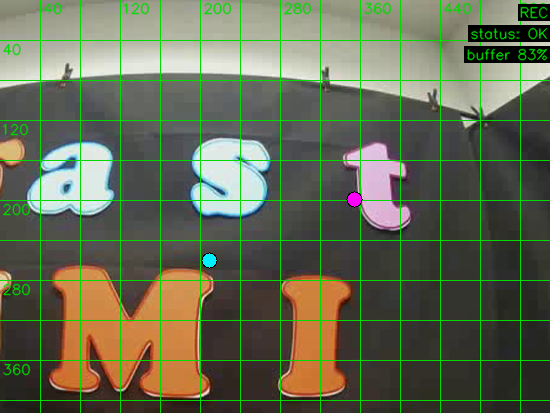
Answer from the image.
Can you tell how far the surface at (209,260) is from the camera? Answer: 92.2 centimeters.
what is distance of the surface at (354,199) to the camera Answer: 106.3 centimeters.
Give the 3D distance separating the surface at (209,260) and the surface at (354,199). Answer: 42.4 centimeters.
